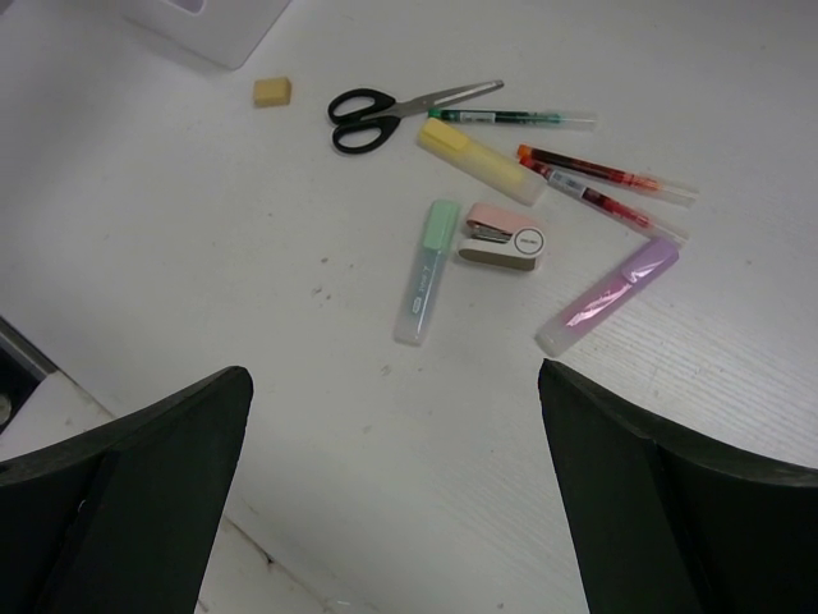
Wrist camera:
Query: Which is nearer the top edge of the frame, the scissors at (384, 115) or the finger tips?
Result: the scissors at (384, 115)
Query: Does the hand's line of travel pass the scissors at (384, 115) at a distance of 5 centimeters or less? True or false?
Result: false
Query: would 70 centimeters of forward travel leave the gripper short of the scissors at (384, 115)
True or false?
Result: false
